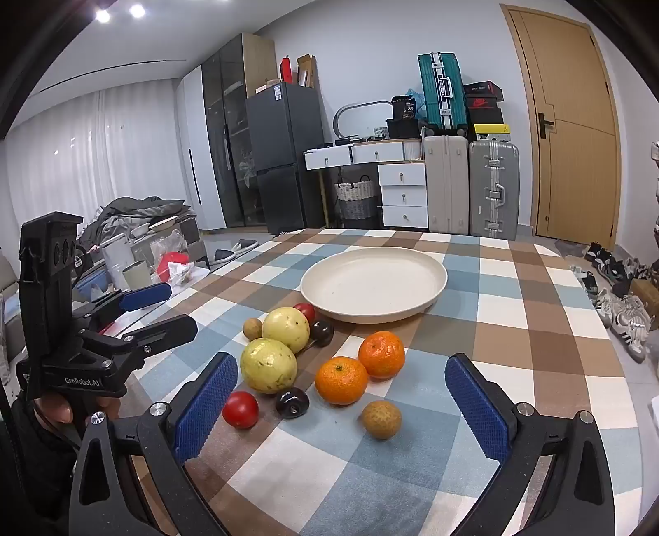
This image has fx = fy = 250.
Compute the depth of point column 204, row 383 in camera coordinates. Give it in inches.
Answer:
~3.0 in
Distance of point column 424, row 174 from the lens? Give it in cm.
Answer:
~191.6 cm
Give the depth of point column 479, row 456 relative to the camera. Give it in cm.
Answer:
~13.7 cm
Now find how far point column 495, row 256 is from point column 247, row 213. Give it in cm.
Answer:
~320.8 cm
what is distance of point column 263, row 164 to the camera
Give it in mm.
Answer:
~2343 mm
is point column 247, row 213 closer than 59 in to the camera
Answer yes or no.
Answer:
No
